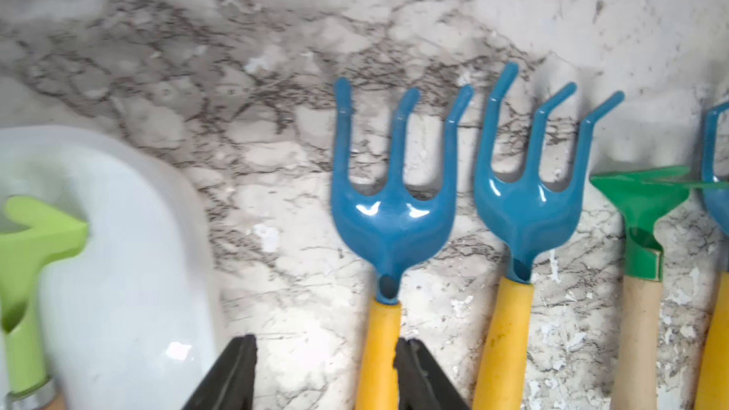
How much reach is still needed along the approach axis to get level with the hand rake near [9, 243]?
2.7in.
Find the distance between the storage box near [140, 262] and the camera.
7.1in.
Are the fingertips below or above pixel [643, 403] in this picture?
Above.
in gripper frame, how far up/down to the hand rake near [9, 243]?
Down by 0.8in.
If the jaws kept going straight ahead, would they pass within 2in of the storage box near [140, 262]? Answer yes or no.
No.
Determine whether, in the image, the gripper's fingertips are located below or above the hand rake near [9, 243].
Below.
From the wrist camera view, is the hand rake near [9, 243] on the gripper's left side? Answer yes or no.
Yes.
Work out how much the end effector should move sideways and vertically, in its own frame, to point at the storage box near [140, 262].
Left by 3.9in and down by 1.5in.
